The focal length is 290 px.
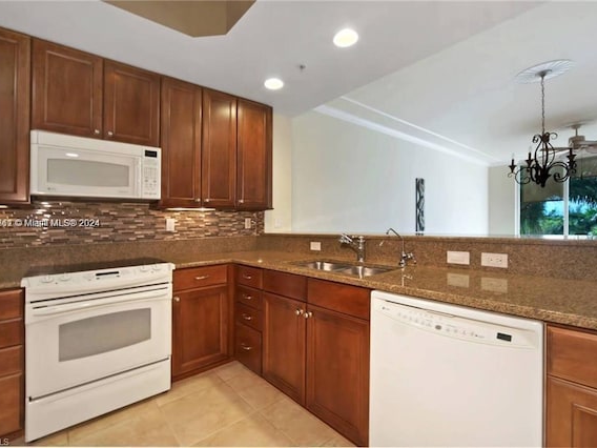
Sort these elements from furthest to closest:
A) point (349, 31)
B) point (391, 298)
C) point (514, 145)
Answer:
point (514, 145) → point (349, 31) → point (391, 298)

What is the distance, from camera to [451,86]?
10.3 ft

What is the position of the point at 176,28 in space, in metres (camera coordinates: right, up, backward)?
(-0.73, 1.16, -1.73)

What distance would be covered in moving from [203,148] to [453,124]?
12.9 ft

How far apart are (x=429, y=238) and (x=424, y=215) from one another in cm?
381

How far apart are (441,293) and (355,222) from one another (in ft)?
9.82

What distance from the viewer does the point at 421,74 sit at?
2.83m

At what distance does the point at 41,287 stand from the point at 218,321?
115cm

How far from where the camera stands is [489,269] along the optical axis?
1648 mm

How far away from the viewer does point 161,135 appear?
2271mm

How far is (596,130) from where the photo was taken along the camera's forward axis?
16.1 ft

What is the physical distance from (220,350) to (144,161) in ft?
5.18

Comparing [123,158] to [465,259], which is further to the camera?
[123,158]

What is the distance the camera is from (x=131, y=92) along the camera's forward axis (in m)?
2.15

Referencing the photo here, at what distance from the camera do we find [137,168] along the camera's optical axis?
2.11 metres

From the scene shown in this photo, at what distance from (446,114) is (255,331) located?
3807 mm

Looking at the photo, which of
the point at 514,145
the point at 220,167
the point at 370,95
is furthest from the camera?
the point at 514,145

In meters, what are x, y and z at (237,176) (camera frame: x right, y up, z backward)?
(-0.58, 0.45, -2.75)

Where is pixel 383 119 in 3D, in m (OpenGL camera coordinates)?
(1.21, 1.50, -4.16)

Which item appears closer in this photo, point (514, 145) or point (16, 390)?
point (16, 390)

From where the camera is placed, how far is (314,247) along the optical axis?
8.43 ft

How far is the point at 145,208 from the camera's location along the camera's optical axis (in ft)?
8.11

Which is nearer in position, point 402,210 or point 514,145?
point 402,210
